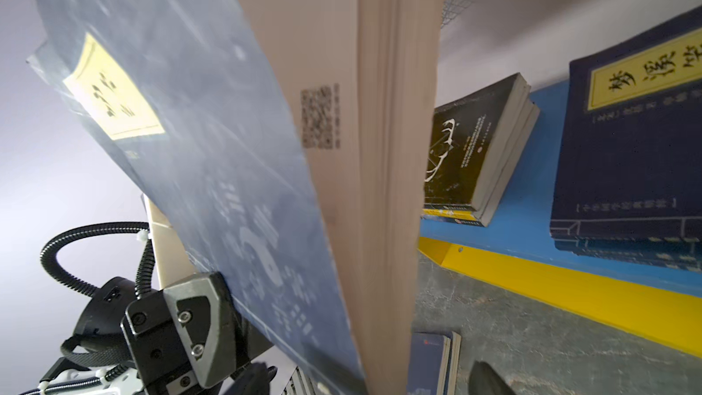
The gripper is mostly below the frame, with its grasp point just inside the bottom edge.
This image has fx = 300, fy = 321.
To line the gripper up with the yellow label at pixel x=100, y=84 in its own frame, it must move 3.0 inches up.
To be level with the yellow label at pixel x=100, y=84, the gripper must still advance 2.1 inches.
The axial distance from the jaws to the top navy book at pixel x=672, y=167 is 3.6 inches.
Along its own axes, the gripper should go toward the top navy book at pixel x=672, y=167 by 6.6 inches to the right and 1.3 inches up.
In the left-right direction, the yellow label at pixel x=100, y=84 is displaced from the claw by 3.8 inches to the left.
